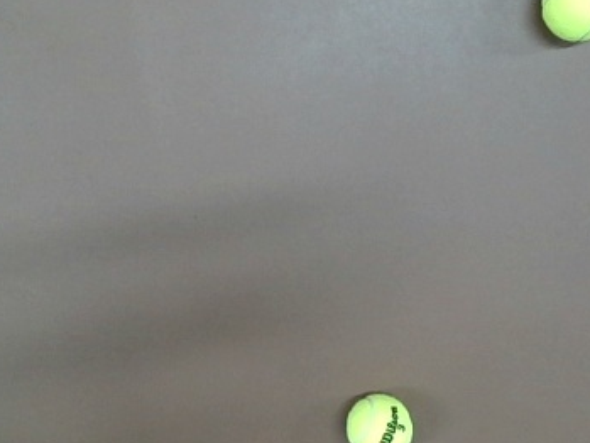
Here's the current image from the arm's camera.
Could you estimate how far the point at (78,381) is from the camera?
709 mm
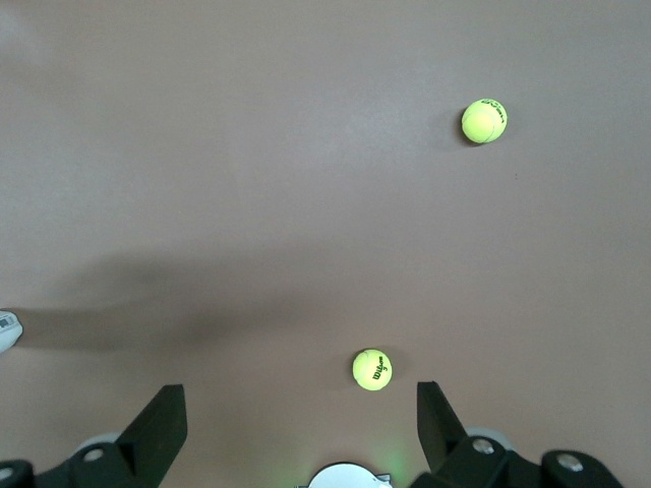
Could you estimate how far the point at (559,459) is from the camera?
98 mm
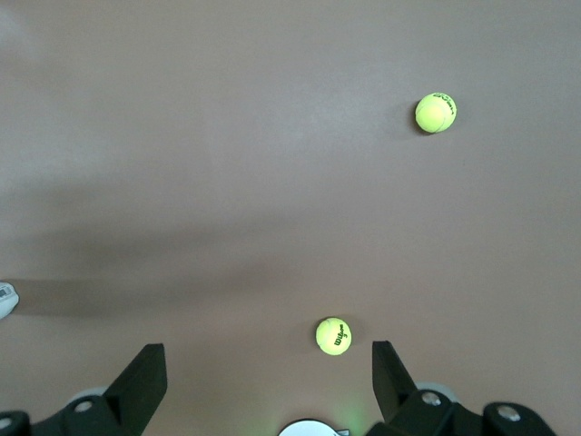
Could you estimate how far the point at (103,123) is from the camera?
646 mm
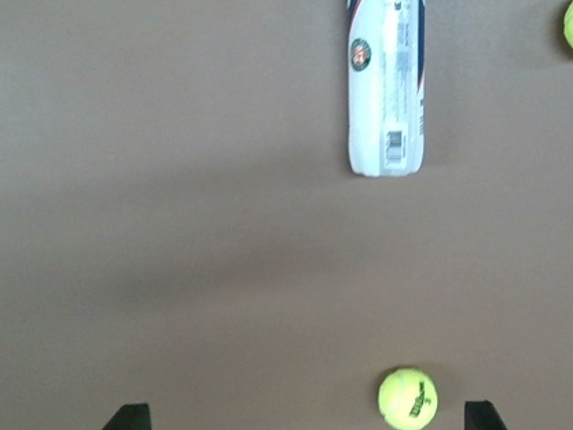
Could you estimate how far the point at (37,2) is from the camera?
568 mm
